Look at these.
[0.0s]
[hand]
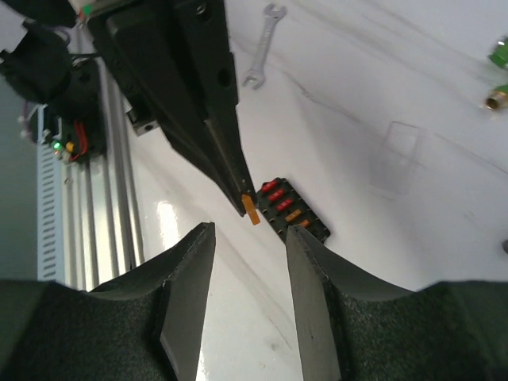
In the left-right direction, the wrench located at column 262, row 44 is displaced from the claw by 1.5 centimetres to the right.
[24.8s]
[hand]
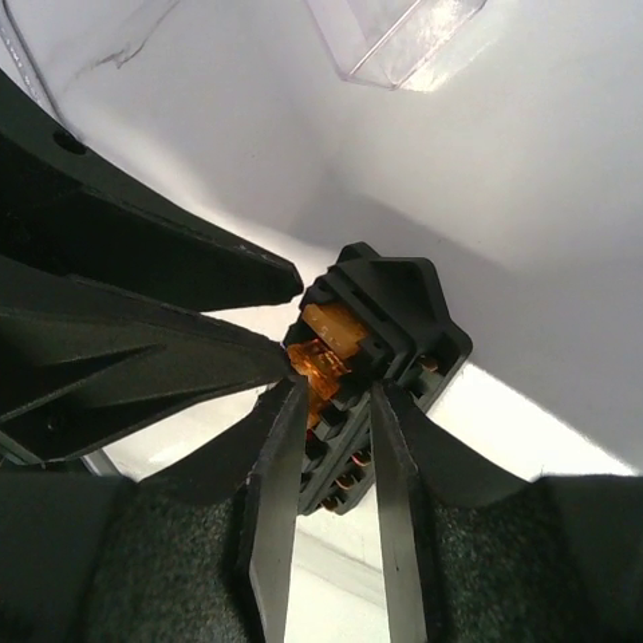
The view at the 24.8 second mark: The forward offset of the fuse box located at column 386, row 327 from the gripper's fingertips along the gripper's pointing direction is 0.9 centimetres.
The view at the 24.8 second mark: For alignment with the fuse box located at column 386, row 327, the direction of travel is right.
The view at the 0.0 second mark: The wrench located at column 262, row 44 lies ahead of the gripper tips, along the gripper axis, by 42.6 centimetres.
